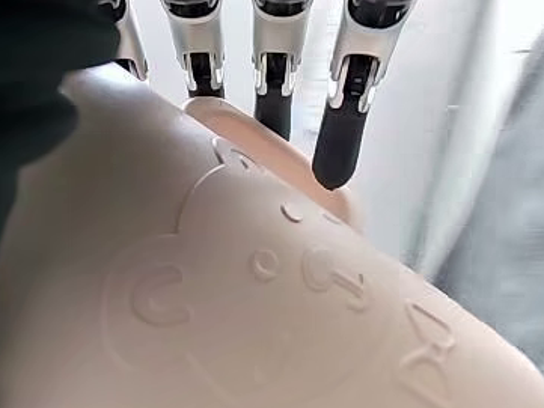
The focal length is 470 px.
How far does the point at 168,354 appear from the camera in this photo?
7.8 centimetres

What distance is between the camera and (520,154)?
1.322 feet

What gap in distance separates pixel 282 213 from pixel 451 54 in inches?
27.21

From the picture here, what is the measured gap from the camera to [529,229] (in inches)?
14.02

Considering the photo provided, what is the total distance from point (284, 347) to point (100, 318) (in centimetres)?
3.2

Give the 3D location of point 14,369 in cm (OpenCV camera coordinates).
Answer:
(-4.1, 2.7, 7.4)

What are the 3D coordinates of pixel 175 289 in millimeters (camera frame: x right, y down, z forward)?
(-17, 15, 82)

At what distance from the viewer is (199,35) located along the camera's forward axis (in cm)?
15.0

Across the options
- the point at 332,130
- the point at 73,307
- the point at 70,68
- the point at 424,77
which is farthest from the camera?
the point at 424,77

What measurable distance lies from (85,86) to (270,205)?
0.044 meters

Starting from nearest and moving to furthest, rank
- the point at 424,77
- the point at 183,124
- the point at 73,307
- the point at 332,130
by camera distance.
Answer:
the point at 73,307 → the point at 183,124 → the point at 332,130 → the point at 424,77

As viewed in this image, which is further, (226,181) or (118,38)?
(226,181)

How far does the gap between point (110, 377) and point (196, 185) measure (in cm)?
3.7

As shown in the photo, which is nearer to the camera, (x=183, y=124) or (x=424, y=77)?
(x=183, y=124)

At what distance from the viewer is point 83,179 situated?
0.279 feet

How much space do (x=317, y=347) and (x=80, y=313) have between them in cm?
4.2

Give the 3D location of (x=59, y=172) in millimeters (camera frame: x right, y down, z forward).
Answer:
(-39, -6, 83)

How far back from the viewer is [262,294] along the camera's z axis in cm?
8.7

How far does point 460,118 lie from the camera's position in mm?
683

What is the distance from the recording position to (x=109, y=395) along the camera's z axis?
0.074 metres

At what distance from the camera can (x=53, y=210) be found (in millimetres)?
81

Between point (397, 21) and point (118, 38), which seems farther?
point (397, 21)

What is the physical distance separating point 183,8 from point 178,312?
0.306ft
